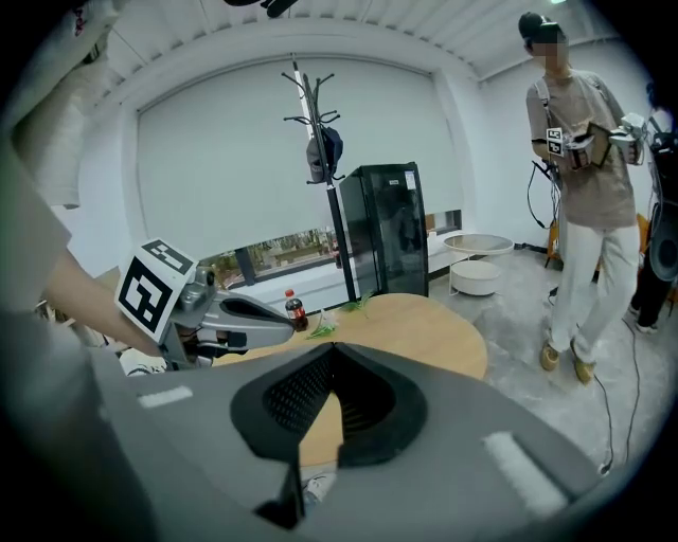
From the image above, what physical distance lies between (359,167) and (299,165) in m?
0.682

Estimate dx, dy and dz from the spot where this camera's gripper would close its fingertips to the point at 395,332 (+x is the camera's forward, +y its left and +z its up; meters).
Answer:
(0.350, -0.185, -0.158)

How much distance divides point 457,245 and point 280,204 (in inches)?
57.56

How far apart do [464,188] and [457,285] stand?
1280mm

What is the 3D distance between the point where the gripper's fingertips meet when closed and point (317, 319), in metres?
0.538

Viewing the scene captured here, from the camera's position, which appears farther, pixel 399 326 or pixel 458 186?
pixel 458 186

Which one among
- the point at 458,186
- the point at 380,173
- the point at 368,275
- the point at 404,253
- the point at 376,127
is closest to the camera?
the point at 380,173

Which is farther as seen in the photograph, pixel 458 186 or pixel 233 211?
pixel 458 186

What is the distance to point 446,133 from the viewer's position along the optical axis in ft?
4.478

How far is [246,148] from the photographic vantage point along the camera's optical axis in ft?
3.382

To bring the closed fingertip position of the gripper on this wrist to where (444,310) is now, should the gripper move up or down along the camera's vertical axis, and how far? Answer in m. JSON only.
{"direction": "down", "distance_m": 0.105}

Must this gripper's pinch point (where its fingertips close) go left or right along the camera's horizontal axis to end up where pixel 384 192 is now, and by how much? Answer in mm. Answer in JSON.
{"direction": "right", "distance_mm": 253}

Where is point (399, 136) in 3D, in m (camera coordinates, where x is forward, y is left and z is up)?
(1.273, -0.615, 1.284)

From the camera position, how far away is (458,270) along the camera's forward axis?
1.186 metres

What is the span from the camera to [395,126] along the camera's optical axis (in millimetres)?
1238

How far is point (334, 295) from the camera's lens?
130.8 cm

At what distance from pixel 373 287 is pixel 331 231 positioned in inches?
26.95

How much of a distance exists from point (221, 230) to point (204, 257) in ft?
0.971

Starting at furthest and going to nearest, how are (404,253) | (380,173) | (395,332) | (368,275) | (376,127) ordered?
(376,127) → (368,275) → (404,253) → (380,173) → (395,332)

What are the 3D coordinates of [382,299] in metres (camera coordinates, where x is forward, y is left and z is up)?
(0.646, -0.188, -0.143)

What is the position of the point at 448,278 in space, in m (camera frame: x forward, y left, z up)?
(1.455, -1.143, -0.146)

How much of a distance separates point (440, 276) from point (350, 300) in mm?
1146

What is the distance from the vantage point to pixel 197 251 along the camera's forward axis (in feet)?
3.682

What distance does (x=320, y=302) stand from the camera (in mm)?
1291

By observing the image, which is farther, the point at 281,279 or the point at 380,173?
the point at 281,279

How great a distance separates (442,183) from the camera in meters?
1.505

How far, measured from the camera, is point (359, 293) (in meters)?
1.353
